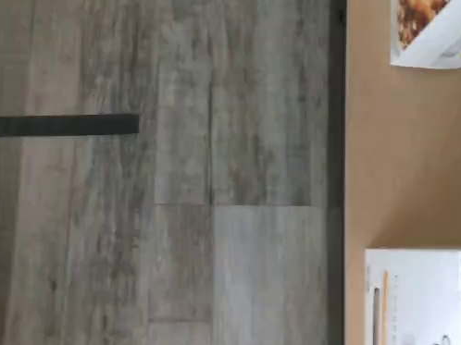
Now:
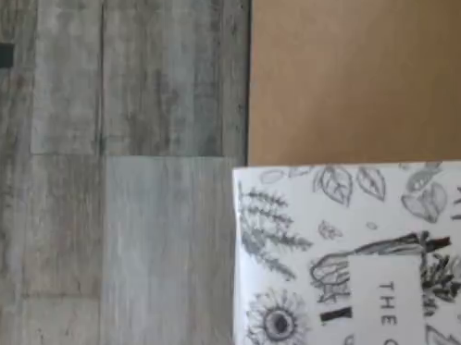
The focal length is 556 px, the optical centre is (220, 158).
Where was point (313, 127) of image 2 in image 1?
[397, 189]
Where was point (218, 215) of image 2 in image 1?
[308, 255]
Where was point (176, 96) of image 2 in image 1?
[271, 157]
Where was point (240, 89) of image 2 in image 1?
[323, 151]
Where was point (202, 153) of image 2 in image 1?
[293, 203]
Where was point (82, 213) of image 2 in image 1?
[196, 252]
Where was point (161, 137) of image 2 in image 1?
[259, 190]
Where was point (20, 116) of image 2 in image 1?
[145, 172]
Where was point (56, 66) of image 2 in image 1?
[173, 132]
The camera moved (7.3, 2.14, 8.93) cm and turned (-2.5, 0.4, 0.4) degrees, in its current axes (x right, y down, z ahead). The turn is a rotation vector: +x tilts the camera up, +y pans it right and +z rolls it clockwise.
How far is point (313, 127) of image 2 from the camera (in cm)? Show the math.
In image 1: (397, 189)
Lens distortion: small
Corrected for the turn = (397, 189) rotated by (2.5, -0.4, -0.4) degrees = (393, 163)
Shift in x = 393 - 313 = 80 px
Pixels from centre = 393 - 220 = 173 px
Depth = (focal length * move right - pixels from centre * move ahead) / shift = (556 * 7.3 - 173 * 8.93) / 80 = (4058.8 - 1544.89) / 80 = 2513.91 / 80 = 31.4 cm
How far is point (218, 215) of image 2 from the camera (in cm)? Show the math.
In image 1: (308, 255)
Lens distortion: small
Corrected for the turn = (308, 255) rotated by (2.5, -0.4, -0.4) degrees = (304, 229)
Shift in x = 304 - 218 = 86 px
Pixels from centre = 304 - 220 = 84 px
Depth = (focal length * move right - pixels from centre * move ahead) / shift = (556 * 7.3 - 84 * 8.93) / 86 = (4058.8 - 750.12) / 86 = 3308.68 / 86 = 38.5 cm
